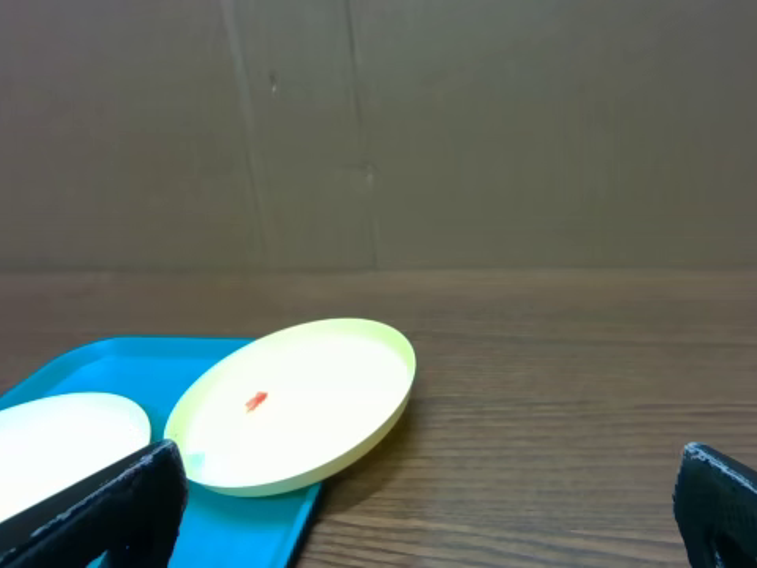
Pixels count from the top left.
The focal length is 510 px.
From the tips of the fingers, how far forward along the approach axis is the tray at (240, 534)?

The approach depth from the fingertips to the tray at (240, 534) is about 13.9 cm.

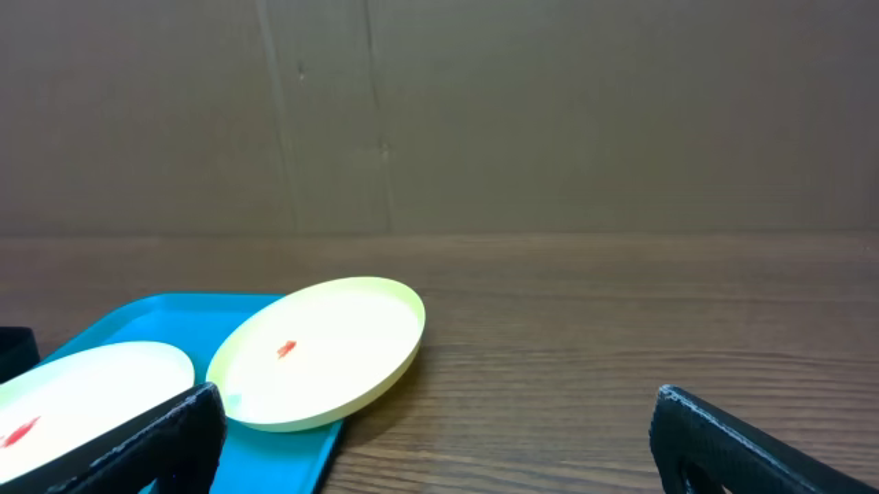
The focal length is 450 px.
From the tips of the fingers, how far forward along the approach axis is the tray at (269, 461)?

The approach depth from the fingertips to the tray at (269, 461) is about 14.1 cm.

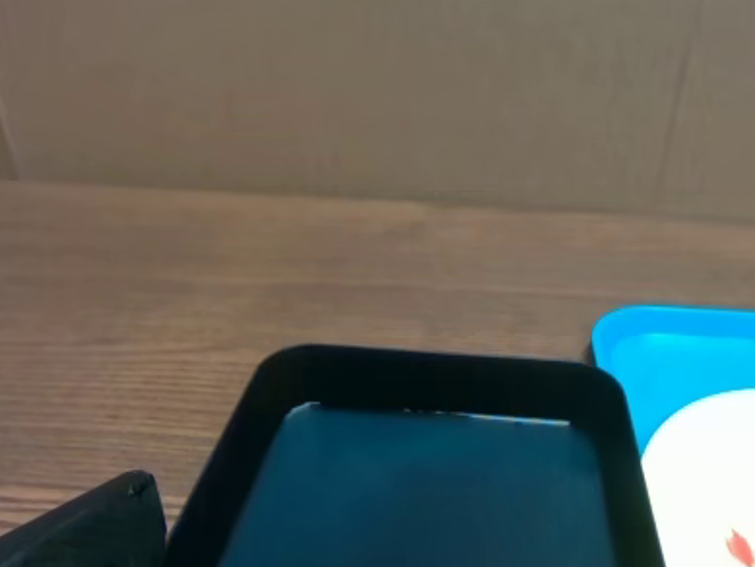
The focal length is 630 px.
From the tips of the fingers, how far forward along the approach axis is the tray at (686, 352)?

The approach depth from the fingertips to the tray at (686, 352) is about 28.2 cm.

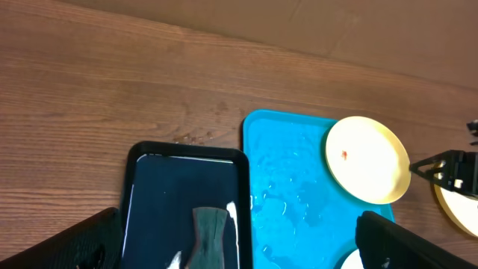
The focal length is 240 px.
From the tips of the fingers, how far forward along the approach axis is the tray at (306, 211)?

The approach depth from the fingertips to the tray at (306, 211) is about 25.7 cm.

